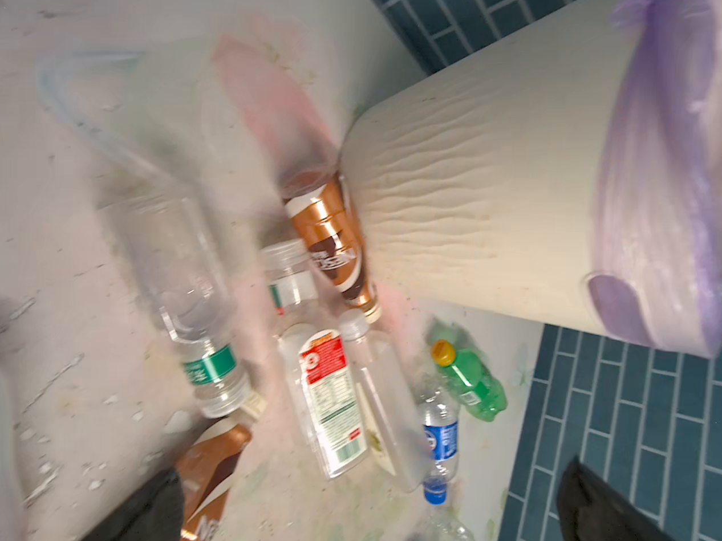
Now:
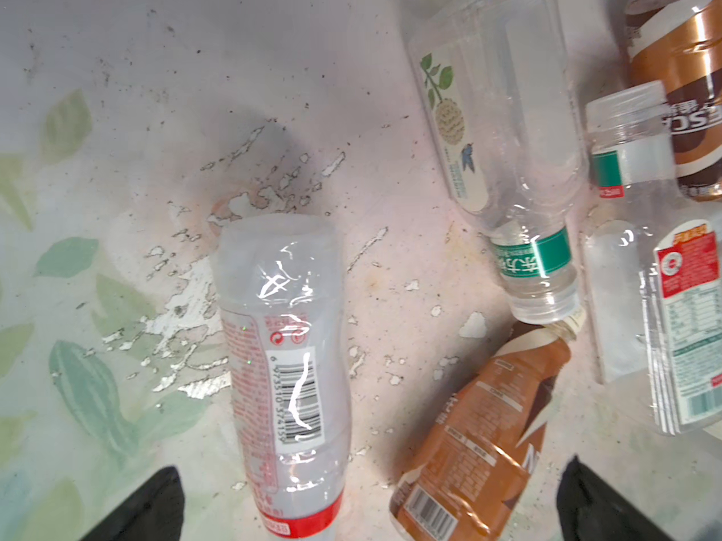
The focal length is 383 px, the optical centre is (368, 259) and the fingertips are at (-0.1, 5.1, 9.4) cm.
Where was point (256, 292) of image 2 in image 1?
out of view
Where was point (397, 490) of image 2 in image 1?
out of view
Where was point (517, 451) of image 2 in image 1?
[190, 524]
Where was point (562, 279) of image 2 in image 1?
[231, 380]
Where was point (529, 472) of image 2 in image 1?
[204, 540]
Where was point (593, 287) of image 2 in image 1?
[287, 374]
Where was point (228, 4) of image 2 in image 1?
out of view
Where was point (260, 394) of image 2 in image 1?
out of view
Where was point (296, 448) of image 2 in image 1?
out of view
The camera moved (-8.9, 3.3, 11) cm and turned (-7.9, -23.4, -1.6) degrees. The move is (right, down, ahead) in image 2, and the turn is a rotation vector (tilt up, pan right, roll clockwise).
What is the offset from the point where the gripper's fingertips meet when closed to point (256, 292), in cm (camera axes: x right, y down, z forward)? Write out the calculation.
In image 1: out of view, so can't triangulate
Estimated depth ≈ 15.1 cm
Right of the camera = (x − centre x) × depth ÷ focal length = (256 − 368) × 15.1 ÷ 383 = -4.4 cm
Down from the camera = (y − centre y) × depth ÷ focal length = (292 − 259) × 15.1 ÷ 383 = 1.3 cm
From the fingertips = (right, down, depth) − fingertips = (-4.4, 1.3, 15.1) − (-0.1, 5.1, 9.4) = (-4.3, -3.8, 5.7) cm
Between the fingers? no
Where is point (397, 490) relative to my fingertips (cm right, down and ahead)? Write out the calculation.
In image 1: out of view, so can't triangulate
Estimated depth ≈ 21.7 cm
Right of the camera ≈ 1.7 cm
Down from the camera ≈ 12.2 cm
From the fingertips = (right, down, depth) − fingertips = (1.7, 12.2, 21.7) − (-0.1, 5.1, 9.4) = (1.8, 7.1, 12.3) cm
Between the fingers? no
